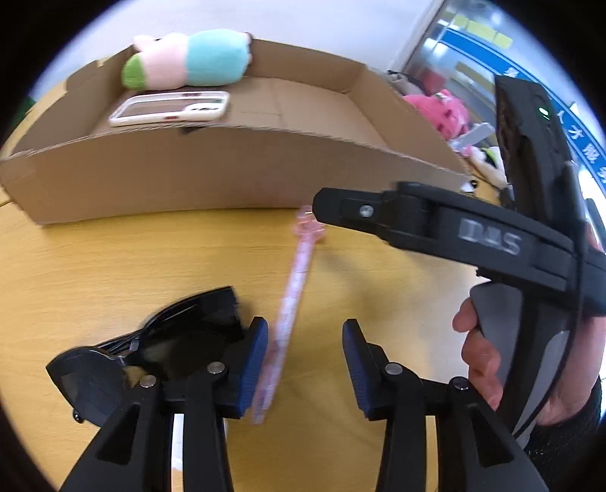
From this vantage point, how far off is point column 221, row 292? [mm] It's about 125 mm away.
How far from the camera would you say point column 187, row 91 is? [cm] Its depth is about 24.2 cm.
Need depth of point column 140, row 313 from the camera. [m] Maybe 0.117 m.
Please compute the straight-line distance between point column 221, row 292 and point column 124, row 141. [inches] The distance is about 4.1 in.
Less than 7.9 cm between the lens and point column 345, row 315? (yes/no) no
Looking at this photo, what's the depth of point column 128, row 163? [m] Point column 128, row 163 sits about 0.100 m away.
